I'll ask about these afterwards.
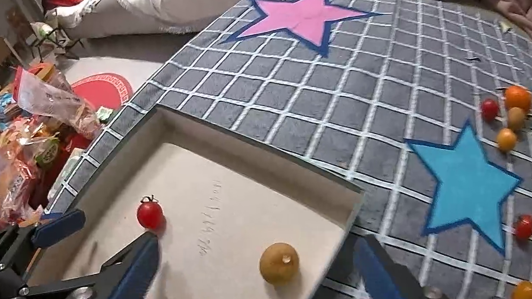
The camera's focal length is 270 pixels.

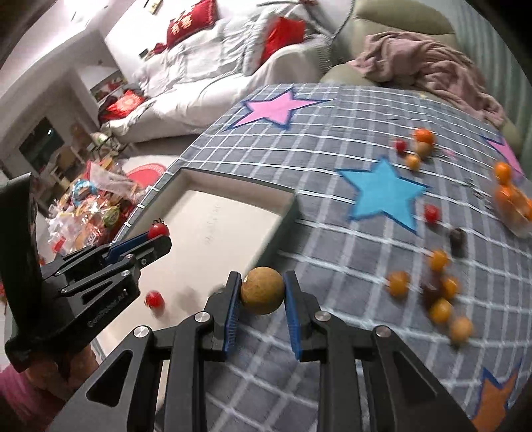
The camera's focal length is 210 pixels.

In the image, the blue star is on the right.
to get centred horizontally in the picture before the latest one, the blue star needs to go left.
